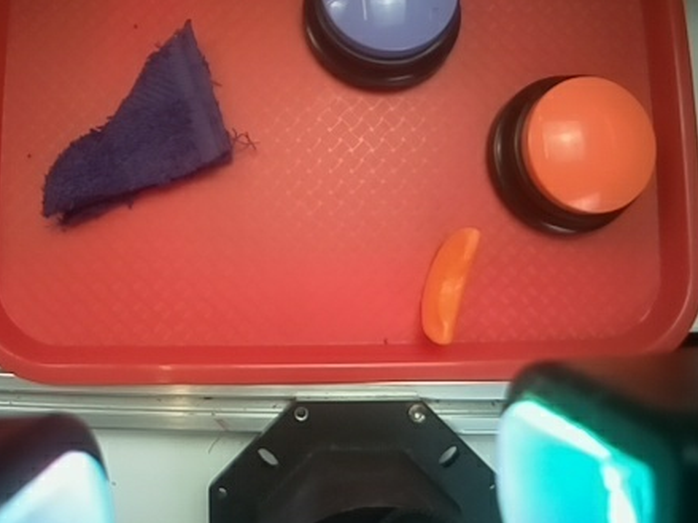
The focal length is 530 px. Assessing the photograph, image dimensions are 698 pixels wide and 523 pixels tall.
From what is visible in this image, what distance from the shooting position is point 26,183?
0.906 ft

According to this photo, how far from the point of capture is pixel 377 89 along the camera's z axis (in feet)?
0.98

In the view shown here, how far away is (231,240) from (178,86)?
87 millimetres

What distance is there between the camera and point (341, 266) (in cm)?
29.2

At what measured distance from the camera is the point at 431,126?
11.87 inches

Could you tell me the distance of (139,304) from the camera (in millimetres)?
279

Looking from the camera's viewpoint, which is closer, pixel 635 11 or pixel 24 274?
pixel 24 274

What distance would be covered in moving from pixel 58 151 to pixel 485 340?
0.26 m

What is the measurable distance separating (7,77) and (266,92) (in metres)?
0.15

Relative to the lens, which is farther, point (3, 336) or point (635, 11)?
point (635, 11)

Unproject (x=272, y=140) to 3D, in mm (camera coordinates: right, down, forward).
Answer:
(-42, -68, 292)

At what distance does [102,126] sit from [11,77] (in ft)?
0.22

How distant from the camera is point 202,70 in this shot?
0.28m

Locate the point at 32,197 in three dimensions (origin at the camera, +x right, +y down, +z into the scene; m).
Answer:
(-0.176, -0.035, 0.276)

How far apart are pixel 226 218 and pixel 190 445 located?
0.13 metres

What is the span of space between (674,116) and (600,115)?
65mm

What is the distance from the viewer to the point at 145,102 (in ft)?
0.89

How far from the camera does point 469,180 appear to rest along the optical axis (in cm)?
30.2

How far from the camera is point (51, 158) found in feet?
0.91

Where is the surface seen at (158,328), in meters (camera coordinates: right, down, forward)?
(-0.104, 0.037, 0.280)
